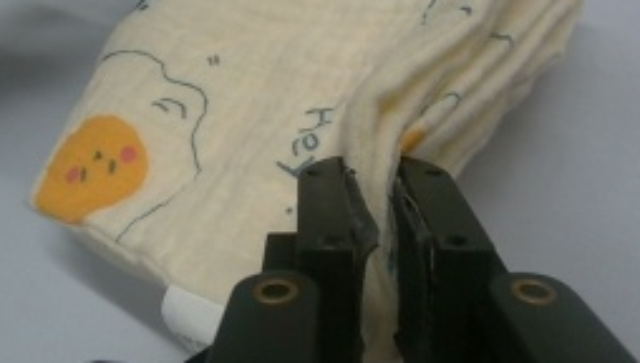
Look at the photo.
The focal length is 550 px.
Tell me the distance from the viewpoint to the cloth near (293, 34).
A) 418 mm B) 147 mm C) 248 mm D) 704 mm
B)
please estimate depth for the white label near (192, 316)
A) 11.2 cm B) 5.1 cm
A)
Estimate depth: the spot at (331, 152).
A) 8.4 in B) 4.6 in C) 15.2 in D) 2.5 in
B)
